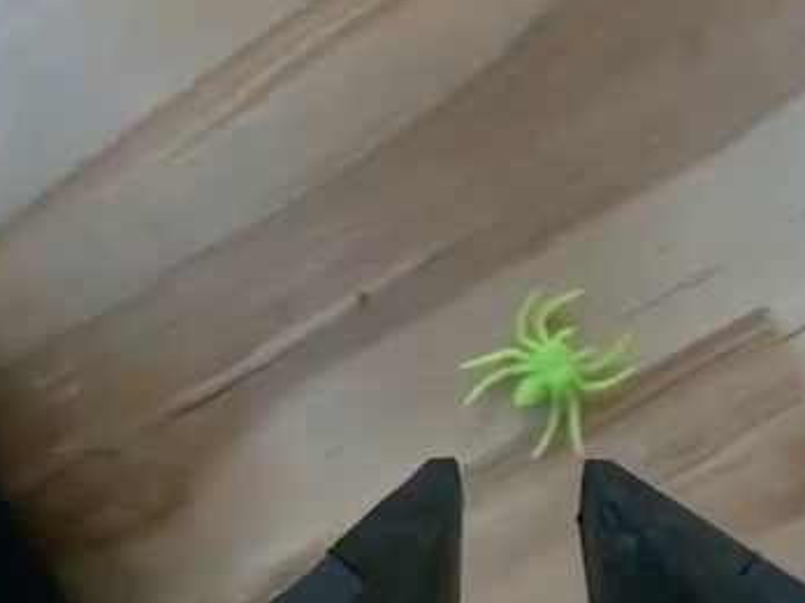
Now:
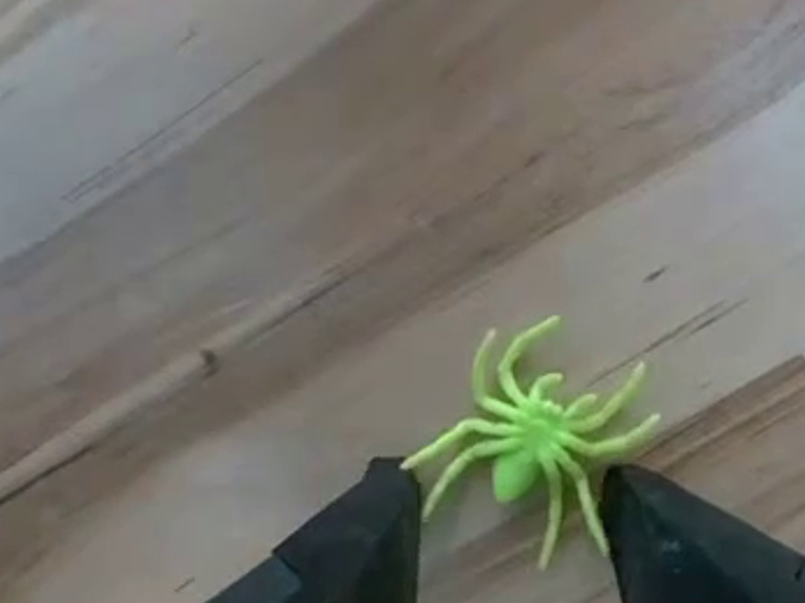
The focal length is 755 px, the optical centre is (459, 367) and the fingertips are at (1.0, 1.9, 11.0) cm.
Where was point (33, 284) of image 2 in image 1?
[250, 248]
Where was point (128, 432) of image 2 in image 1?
[309, 344]
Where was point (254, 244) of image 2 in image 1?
[395, 226]
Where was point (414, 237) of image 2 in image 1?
[500, 222]
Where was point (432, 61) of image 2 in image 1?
[512, 112]
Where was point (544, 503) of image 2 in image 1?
[547, 413]
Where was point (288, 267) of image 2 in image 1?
[415, 240]
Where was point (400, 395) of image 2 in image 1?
[473, 330]
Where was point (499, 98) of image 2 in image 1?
[557, 135]
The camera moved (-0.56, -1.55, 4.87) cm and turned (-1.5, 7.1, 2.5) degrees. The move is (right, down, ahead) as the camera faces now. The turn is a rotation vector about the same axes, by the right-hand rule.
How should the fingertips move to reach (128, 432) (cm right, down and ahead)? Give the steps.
Same point in image 1: (309, 344)
Lens distortion: small
With the camera's turn undone = (309, 344) rotated by (1.5, -7.1, -2.5) degrees = (207, 332)
Shift in y = 332 - 432 = -100 px
Pixels from centre = 332 - 367 = -35 px
Depth = (focal length × move down - pixels from centre × move ahead) / shift = (755 × (-1.55) - (-35) × 4.87) / (-100) = (-1170.25 - (-170.45)) / (-100) = -999.8 / (-100) = 10.0 cm
Right of the camera = (x - centre x) × depth / focal length = (128 - 459) × 10.0 / 755 = -4.4 cm
Down from the camera = (y - centre y) × depth / focal length = (432 - 367) × 10.0 / 755 = 0.9 cm
From the fingertips = (right, down, depth) - fingertips = (-4.4, 0.9, 10.0) - (1.0, 1.9, 11.0) = (-5.4, -1.0, -1.0) cm
Between the fingers? no
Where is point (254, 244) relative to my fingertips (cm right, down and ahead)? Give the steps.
Same point in image 1: (395, 226)
Lens distortion: small
With the camera's turn undone = (395, 226) rotated by (1.5, -7.1, -2.5) degrees = (292, 208)
Shift in x = 292 - 254 = 38 px
Pixels from centre = 292 - 459 = -167 px
Depth = (focal length × move right - pixels from centre × move ahead) / shift = (755 × (-0.56) - (-167) × 4.87) / 38 = (-422.8 - (-813.29)) / 38 = 390.49 / 38 = 10.3 cm
Right of the camera = (x - centre x) × depth / focal length = (254 - 459) × 10.3 / 755 = -2.8 cm
Down from the camera = (y - centre y) × depth / focal length = (244 - 367) × 10.3 / 755 = -1.7 cm
From the fingertips = (right, down, depth) - fingertips = (-2.8, -1.7, 10.3) - (1.0, 1.9, 11.0) = (-3.8, -3.6, -0.7) cm
Between the fingers? no
